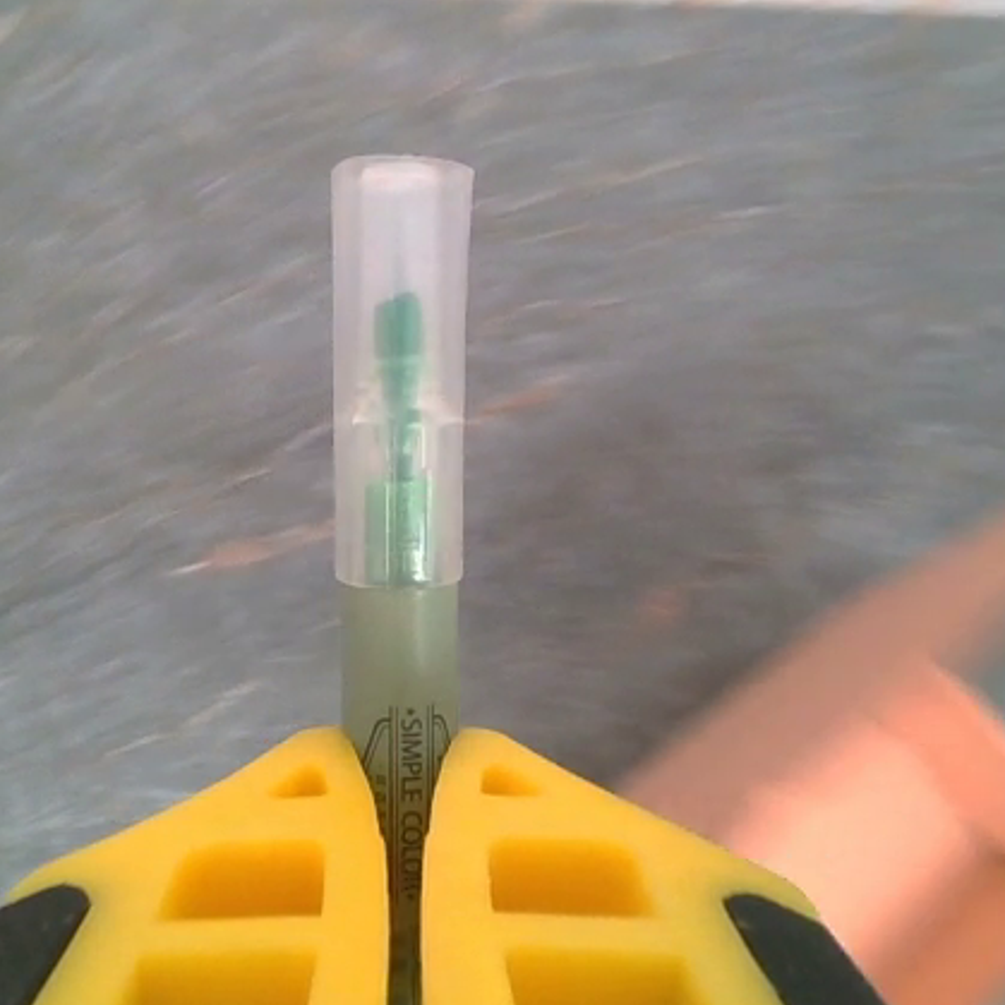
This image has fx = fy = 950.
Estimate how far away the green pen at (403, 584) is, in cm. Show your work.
Real size ~ 1.1 cm
Endpoints: (341, 584), (456, 584)
Size in the image = 456 - 341 = 115 px
Distance from the camera = focal length * real size / size in the image = 950 * 1.1 / 115 = 9.1 cm
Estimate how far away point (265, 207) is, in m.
0.427
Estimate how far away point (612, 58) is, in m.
0.502
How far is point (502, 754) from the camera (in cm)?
8.5
